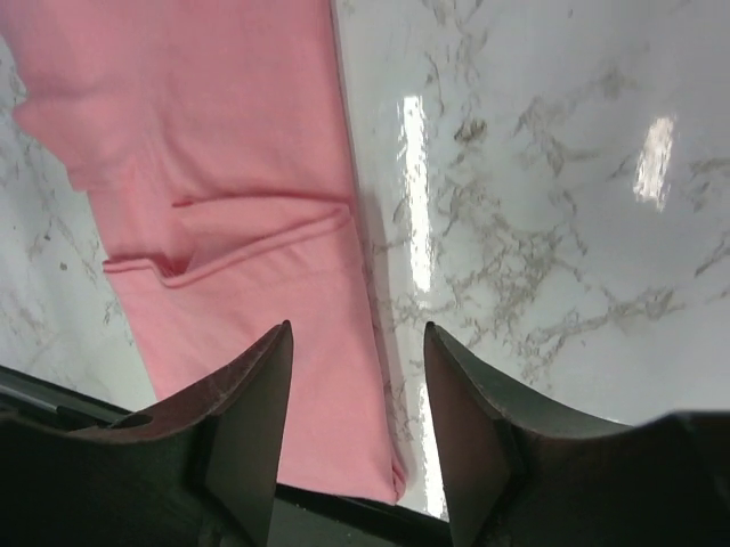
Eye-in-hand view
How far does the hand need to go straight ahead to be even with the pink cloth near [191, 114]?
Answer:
12.7 centimetres
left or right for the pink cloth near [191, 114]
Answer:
left
